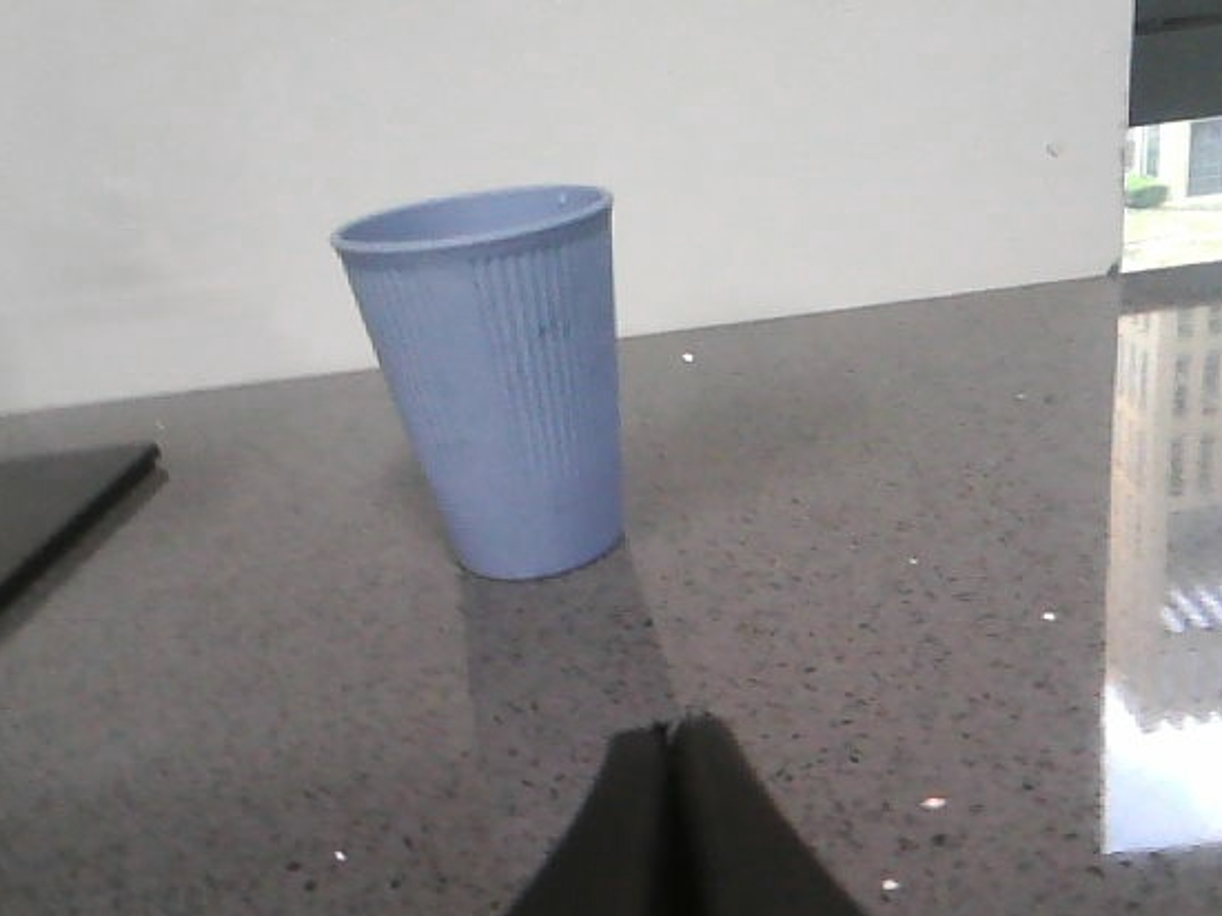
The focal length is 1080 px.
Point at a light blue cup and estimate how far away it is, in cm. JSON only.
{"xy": [482, 289], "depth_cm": 29.1}
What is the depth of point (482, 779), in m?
0.256
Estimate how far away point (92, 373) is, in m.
0.591
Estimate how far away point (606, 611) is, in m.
0.321
